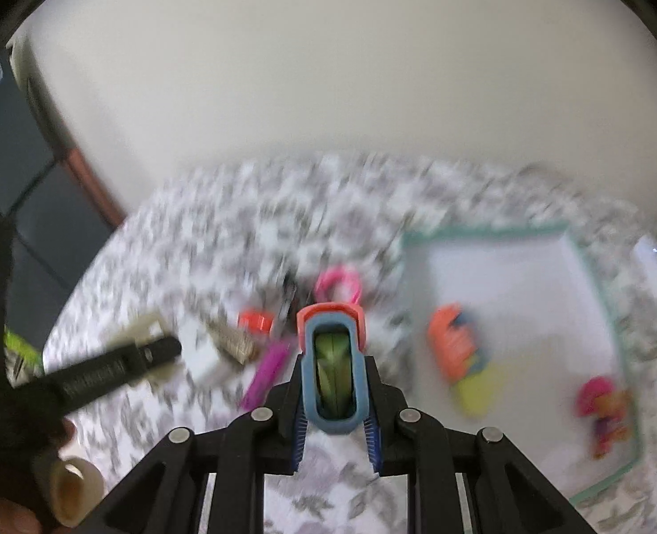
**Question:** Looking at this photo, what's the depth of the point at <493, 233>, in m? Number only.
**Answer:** 0.272

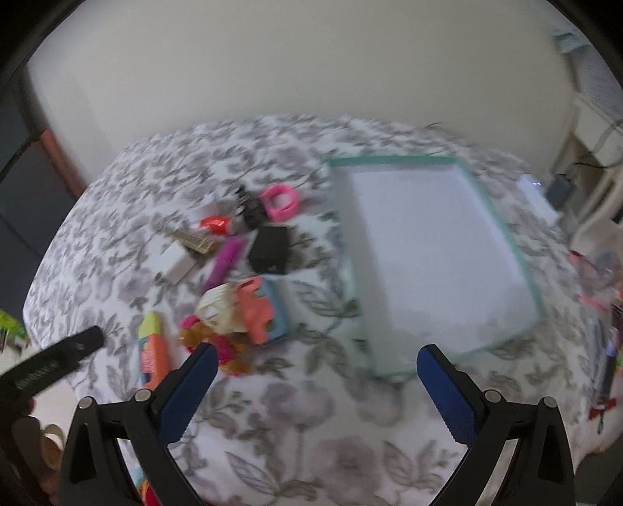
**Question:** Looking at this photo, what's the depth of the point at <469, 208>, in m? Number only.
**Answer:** 0.298

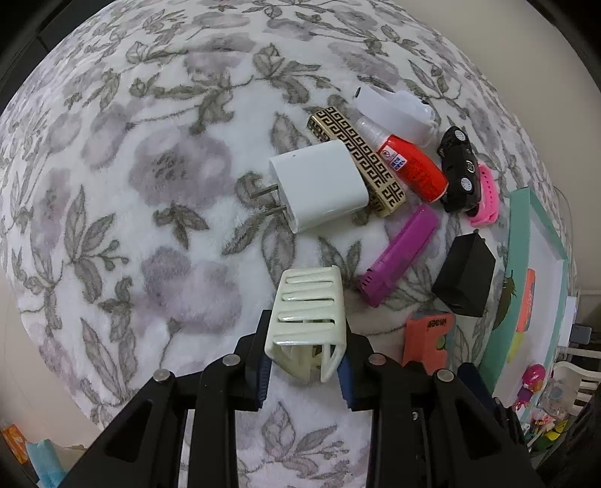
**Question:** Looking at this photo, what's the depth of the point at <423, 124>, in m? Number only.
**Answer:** 0.112

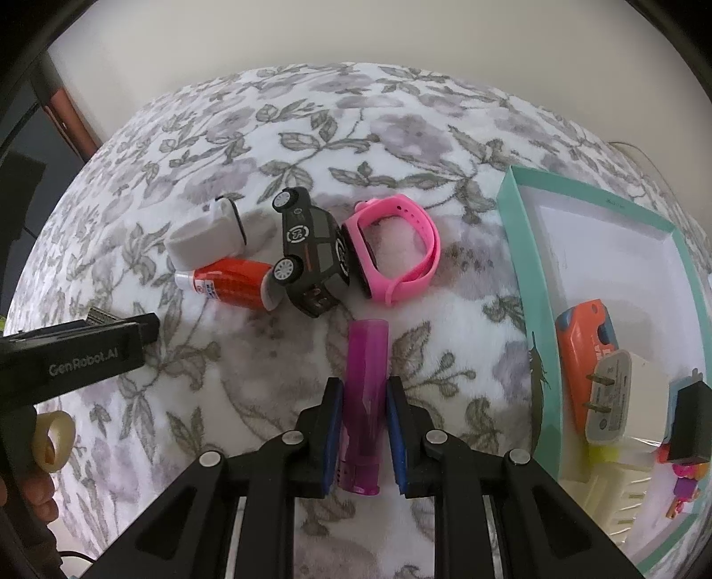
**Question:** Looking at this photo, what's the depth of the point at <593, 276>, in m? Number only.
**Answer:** 0.134

